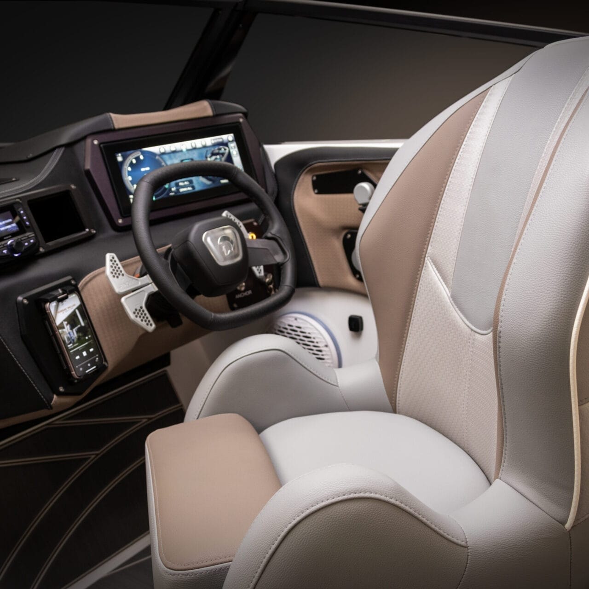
- Tell me which of the steering wheel at (x=214, y=249) and the dashboard panel at (x=165, y=149) sits nearer to the lens. Answer in a sentence.
- Of the steering wheel at (x=214, y=249) and the dashboard panel at (x=165, y=149), the one in front from the camera's view is the steering wheel.
- I need to know which of the black leather steering wheel rim at (x=163, y=265) and the screen bezel at (x=172, y=138) is farther from the camera. Answer in a sentence.
- Depth comparison of the black leather steering wheel rim at (x=163, y=265) and the screen bezel at (x=172, y=138): the farther is the screen bezel.
- So how far away from us is the white leather seat cushion at (x=378, y=453) in this picture? [feet] Answer in a sentence.
- The white leather seat cushion at (x=378, y=453) sits 4.9 ft from the camera.
